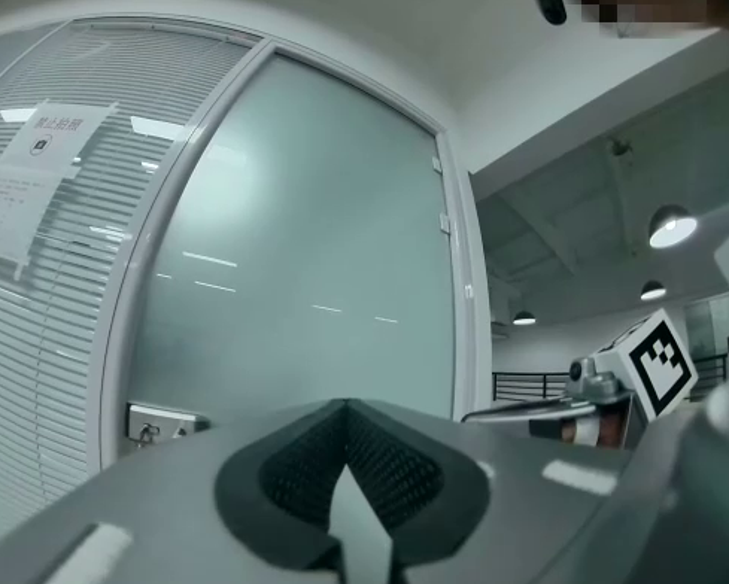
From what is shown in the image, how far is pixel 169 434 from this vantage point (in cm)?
27.9

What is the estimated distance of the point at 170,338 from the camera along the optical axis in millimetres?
327

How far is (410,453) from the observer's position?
6.3 centimetres

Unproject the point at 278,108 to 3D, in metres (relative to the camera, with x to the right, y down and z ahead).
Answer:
(-0.258, -0.575, 0.549)

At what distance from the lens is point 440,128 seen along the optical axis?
96.7 centimetres

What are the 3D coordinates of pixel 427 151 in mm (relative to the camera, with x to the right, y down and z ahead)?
(287, -628, 897)

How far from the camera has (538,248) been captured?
345.3 centimetres

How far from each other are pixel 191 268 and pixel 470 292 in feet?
2.624

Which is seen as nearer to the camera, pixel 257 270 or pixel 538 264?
pixel 257 270

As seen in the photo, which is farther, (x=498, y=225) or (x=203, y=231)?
(x=498, y=225)

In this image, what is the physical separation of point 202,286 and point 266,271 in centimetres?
13.4

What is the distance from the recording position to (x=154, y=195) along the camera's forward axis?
0.315 meters

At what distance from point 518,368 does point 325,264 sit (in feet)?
20.462

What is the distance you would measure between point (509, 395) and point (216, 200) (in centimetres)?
682.4

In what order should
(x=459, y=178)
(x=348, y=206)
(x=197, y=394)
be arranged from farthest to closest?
(x=459, y=178), (x=348, y=206), (x=197, y=394)

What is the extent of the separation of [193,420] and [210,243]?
35.3 centimetres

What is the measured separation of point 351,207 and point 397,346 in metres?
0.400

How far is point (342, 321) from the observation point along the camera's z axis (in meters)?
0.517

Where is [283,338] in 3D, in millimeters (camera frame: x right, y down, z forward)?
(-166, 98, 440)

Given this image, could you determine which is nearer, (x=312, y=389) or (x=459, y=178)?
(x=312, y=389)

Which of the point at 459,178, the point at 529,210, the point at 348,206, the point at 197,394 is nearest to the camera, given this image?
the point at 197,394

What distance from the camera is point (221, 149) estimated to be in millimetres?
439

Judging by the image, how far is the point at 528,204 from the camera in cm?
268.5
